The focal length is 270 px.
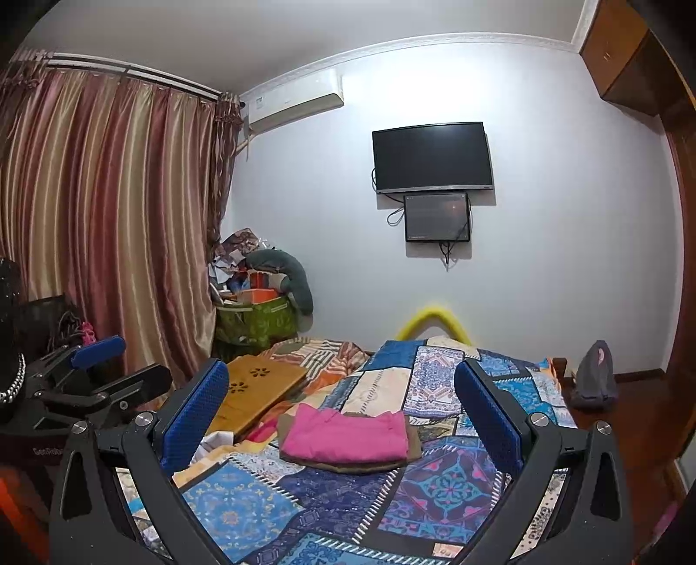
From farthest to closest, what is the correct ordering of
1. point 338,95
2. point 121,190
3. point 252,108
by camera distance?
point 252,108 > point 338,95 > point 121,190

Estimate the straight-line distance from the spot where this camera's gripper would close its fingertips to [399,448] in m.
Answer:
0.438

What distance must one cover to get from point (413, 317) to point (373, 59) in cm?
195.9

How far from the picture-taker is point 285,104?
172.7cm

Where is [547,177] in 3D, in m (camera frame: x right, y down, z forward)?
(1.279, -0.688, 1.185)

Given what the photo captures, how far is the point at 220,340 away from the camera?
1876 mm

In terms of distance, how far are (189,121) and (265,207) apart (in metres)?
1.068

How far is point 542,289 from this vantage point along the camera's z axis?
1.321 metres

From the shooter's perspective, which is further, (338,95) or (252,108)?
(252,108)

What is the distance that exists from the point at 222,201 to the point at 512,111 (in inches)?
93.39

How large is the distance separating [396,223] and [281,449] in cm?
149.0

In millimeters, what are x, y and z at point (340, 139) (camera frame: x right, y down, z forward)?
(3, -1079, 1734)

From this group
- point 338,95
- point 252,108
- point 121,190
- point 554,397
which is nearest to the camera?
point 554,397

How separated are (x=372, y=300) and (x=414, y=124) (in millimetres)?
1238

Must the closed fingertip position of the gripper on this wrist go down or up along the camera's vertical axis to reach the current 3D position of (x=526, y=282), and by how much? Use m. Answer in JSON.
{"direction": "up", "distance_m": 0.073}

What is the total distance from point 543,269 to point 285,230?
1.861 metres

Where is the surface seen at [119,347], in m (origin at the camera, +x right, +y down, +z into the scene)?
(-0.203, 0.054, 0.182)

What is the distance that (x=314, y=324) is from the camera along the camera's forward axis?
6.751ft

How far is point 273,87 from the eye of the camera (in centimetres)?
183.6

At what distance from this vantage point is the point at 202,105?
177.1cm

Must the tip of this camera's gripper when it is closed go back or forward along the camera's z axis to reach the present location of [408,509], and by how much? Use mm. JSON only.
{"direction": "forward", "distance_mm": 182}

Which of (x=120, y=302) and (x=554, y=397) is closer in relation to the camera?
(x=554, y=397)

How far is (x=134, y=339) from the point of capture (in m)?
1.280

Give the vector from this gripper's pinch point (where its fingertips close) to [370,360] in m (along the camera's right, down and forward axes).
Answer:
(0.119, 0.245, 0.891)

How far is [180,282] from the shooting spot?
5.461 ft

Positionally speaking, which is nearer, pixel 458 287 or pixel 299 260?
pixel 458 287

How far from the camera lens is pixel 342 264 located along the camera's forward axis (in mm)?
1882
